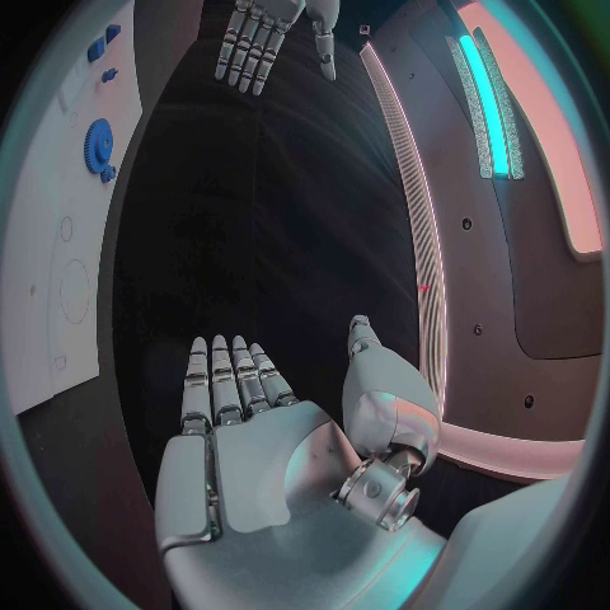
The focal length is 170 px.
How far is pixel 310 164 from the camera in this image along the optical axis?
2.521 feet

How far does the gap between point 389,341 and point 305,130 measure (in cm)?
111.2

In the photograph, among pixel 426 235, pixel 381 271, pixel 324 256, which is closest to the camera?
pixel 324 256

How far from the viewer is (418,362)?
3.802 feet

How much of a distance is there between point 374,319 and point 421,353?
66.5 centimetres

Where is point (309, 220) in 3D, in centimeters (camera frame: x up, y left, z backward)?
(30.2, -4.2, -73.4)

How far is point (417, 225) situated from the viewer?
1243mm

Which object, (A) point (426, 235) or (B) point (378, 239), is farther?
(A) point (426, 235)

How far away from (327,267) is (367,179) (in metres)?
0.718

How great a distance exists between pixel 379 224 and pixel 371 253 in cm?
22.7

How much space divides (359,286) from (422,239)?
0.907 metres

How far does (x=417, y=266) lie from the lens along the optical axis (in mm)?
1238

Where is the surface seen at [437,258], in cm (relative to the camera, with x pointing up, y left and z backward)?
(30.6, -114.5, -113.6)

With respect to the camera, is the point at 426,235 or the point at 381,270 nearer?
the point at 381,270

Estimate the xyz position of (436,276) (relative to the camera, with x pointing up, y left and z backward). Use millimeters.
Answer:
(184, -1111, -1130)

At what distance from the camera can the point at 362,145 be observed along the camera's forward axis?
1.063 meters

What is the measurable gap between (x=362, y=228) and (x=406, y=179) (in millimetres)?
1005

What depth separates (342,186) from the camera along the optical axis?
878mm

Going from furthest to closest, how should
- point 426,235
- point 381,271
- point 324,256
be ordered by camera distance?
point 426,235
point 381,271
point 324,256

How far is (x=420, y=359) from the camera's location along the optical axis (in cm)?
115.8

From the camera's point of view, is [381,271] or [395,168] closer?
[381,271]

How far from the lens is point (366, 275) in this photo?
2.954 feet

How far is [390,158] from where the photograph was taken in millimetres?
1308
